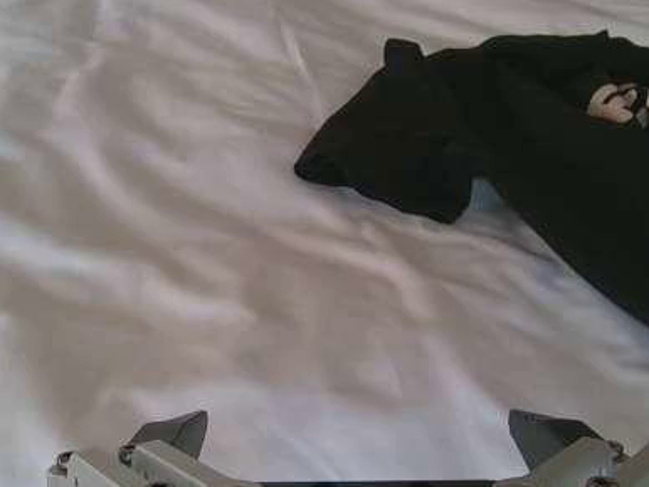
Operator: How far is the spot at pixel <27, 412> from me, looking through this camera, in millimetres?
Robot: 256
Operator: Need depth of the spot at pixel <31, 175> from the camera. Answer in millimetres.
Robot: 432
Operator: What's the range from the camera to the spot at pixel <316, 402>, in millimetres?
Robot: 264
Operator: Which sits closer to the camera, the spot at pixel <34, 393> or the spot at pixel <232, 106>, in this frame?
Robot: spot at pixel <34, 393>
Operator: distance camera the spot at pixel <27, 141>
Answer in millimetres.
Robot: 473
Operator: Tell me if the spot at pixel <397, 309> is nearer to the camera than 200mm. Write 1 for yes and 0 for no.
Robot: 0
